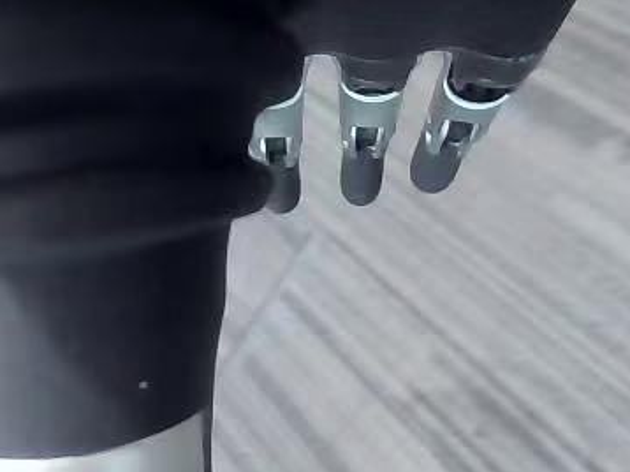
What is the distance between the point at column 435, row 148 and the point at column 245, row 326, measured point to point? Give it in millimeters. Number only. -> 701
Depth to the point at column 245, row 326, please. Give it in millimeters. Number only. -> 837
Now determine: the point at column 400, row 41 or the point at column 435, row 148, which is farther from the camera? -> point at column 435, row 148
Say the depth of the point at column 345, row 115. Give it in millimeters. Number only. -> 162
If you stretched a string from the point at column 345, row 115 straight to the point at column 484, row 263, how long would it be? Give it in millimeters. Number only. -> 525
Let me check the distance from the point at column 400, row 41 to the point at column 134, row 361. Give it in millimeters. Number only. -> 65
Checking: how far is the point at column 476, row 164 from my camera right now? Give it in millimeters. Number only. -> 677
